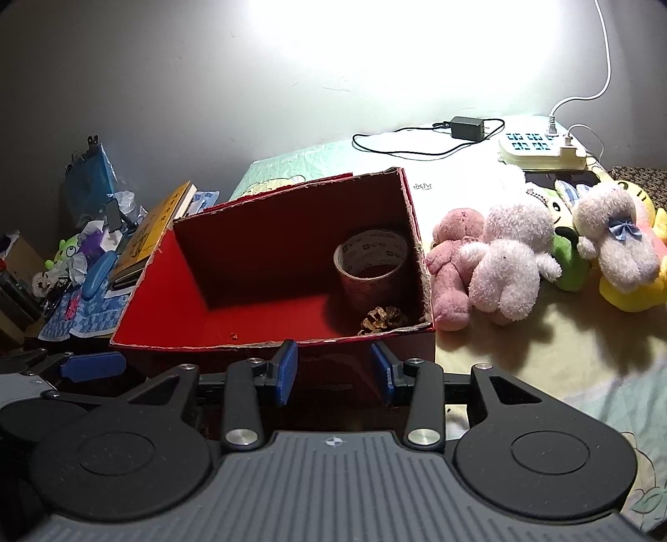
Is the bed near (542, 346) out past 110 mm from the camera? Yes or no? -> Yes.
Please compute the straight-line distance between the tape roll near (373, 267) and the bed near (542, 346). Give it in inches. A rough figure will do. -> 9 in.
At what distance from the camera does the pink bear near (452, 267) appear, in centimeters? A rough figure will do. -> 33 cm.
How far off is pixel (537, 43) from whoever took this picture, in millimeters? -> 445 mm.
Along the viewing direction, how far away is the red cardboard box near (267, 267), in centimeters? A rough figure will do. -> 42 cm.
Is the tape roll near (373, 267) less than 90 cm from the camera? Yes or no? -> Yes.
